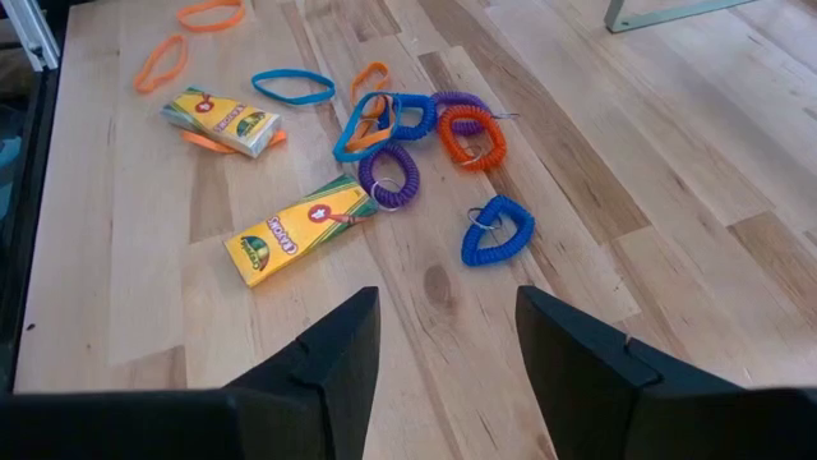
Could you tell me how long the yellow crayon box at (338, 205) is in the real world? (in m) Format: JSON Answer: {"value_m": 0.095}
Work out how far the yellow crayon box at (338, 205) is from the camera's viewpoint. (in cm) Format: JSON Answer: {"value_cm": 28.0}
